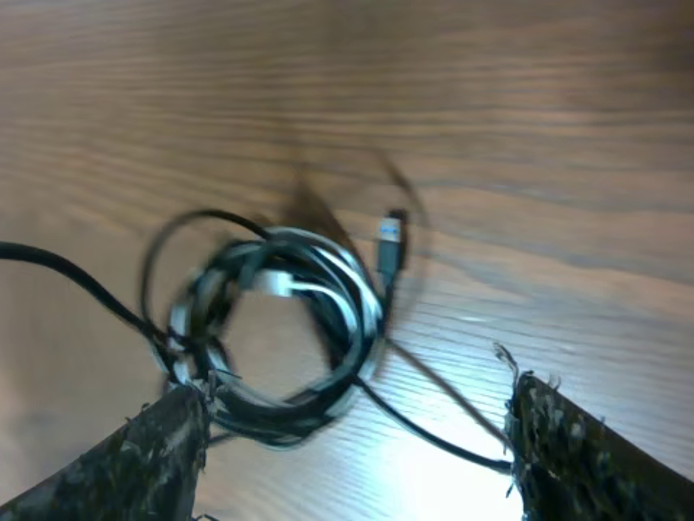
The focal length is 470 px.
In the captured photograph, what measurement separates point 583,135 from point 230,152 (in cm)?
20.8

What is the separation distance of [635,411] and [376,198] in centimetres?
15.7

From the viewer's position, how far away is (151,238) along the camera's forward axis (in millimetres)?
353

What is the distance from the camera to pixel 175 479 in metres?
0.087

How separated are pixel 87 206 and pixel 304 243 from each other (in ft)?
0.761

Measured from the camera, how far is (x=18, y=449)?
477 mm

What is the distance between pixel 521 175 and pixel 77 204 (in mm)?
359

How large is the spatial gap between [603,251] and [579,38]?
9.4 cm

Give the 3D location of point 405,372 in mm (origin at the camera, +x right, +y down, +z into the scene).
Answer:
(32, 61, 256)

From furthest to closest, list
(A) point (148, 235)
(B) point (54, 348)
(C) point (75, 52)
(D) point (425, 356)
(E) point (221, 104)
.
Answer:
1. (B) point (54, 348)
2. (C) point (75, 52)
3. (A) point (148, 235)
4. (E) point (221, 104)
5. (D) point (425, 356)

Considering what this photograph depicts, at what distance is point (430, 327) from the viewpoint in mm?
247

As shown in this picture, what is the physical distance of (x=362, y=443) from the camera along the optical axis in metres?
0.272

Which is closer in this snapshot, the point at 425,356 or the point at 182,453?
the point at 182,453

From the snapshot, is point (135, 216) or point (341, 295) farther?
point (135, 216)

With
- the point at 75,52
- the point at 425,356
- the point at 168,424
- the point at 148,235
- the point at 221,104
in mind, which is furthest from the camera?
the point at 75,52

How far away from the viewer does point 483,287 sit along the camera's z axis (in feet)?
0.761

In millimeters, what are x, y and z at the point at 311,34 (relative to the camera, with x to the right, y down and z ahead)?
(-21, -132, 272)

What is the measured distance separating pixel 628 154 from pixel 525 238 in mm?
54

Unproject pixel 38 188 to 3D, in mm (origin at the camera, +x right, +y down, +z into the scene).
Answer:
(-285, -66, 427)

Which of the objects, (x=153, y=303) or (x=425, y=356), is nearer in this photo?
(x=425, y=356)

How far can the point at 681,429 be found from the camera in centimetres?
19.5

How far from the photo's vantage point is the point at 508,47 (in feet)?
0.719

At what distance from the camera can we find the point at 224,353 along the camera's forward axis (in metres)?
0.322
